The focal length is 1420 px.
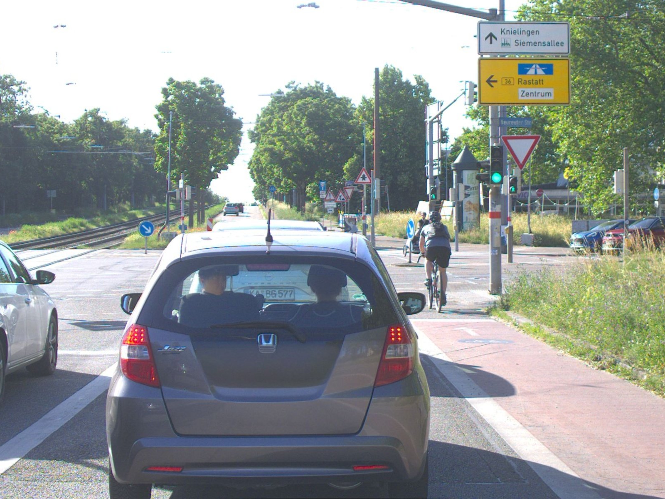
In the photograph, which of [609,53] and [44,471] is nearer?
[44,471]

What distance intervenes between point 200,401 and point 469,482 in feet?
7.93

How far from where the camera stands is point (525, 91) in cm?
2984

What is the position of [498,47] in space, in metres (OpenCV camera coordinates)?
(3.46, -4.19, 29.74)

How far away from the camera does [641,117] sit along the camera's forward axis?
3025 inches

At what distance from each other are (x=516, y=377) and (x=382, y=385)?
7.84 meters

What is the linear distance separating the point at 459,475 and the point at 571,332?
10.4 m

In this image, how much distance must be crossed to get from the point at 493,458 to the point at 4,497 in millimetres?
3271

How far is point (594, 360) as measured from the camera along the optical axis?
53.1 feet

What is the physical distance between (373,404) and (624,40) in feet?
241

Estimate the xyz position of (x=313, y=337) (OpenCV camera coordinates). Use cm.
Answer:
(-11, 52, 837)

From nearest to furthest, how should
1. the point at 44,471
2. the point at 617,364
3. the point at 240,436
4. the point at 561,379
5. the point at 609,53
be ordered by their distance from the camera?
the point at 240,436 < the point at 44,471 < the point at 561,379 < the point at 617,364 < the point at 609,53

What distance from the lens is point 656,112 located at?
75765mm

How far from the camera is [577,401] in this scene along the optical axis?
42.1 ft

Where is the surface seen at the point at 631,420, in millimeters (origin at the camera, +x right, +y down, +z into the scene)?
(2423, 1377, 11554)

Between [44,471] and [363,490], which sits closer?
[363,490]

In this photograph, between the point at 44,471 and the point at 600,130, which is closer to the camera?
the point at 44,471

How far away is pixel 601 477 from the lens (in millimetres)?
8959

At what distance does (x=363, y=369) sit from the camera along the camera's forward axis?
6900mm

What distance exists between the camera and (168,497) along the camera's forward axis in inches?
285

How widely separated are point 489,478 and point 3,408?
4.61m

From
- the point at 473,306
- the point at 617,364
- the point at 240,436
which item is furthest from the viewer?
the point at 473,306

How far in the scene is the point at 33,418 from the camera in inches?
448
